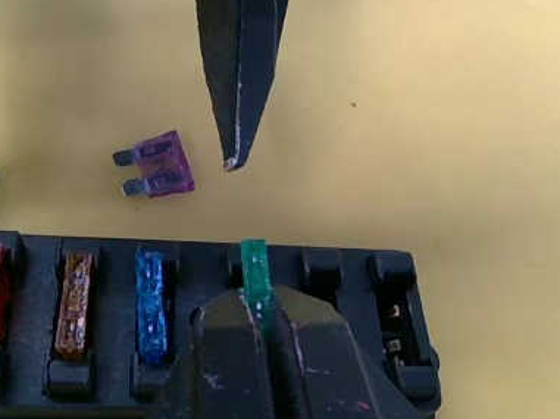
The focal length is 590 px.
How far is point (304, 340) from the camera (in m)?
0.075
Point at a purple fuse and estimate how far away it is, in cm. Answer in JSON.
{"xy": [158, 156], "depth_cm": 15.6}
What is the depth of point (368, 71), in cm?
18.4
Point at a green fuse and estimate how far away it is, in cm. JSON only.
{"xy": [259, 296], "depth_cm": 10.3}
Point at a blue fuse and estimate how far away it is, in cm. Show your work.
Pixel: (152, 305)
Edges: (149, 251), (153, 363)
Size in the image = √((153 − 149)² + (363 − 251)²) = 112 px
True size ≈ 2.3 cm
Distance = focal length × true size ÷ size in the image = 590 × 2.3 ÷ 112 = 12.1 cm
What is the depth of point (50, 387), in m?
0.103
